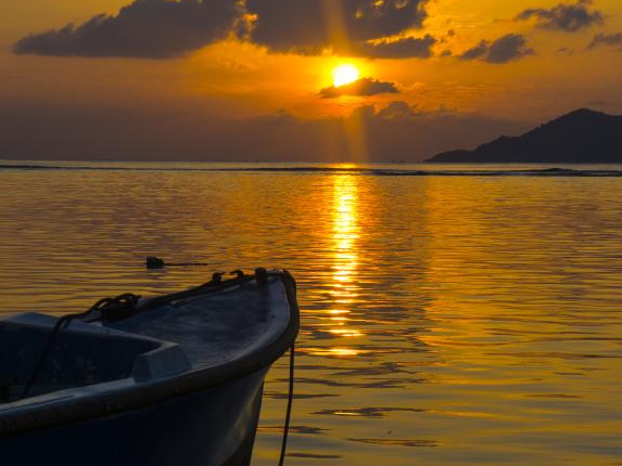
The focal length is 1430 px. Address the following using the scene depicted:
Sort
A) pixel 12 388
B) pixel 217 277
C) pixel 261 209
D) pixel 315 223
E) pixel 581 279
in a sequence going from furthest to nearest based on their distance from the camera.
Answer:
1. pixel 261 209
2. pixel 315 223
3. pixel 581 279
4. pixel 217 277
5. pixel 12 388

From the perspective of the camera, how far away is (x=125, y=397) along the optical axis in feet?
28.4

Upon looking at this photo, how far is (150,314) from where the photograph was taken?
497 inches

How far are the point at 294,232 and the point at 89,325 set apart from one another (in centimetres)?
4084

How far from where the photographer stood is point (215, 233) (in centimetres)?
5006

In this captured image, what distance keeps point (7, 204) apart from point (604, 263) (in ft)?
156

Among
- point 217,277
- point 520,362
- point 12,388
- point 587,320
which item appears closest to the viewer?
point 12,388

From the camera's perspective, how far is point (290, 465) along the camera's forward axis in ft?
39.9

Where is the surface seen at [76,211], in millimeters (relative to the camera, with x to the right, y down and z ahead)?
(-10688, -955, 65524)

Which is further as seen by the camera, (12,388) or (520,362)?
(520,362)

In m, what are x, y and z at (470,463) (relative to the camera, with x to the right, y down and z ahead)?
(1.36, 1.96, 12.06)

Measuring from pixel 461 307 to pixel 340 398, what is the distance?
9382 millimetres

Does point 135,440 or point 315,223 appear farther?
point 315,223

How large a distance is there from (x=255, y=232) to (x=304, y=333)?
3091 centimetres

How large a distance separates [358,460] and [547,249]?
27930 millimetres

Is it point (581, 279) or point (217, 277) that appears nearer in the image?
point (217, 277)

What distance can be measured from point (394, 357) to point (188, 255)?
20.7 meters

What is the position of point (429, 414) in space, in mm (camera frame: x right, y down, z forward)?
(1191, 1831, 14296)

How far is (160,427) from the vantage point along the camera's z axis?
30.4 feet

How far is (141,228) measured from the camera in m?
52.2

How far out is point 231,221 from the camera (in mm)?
59780

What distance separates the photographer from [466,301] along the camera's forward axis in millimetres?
25207

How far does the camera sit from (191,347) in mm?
11184
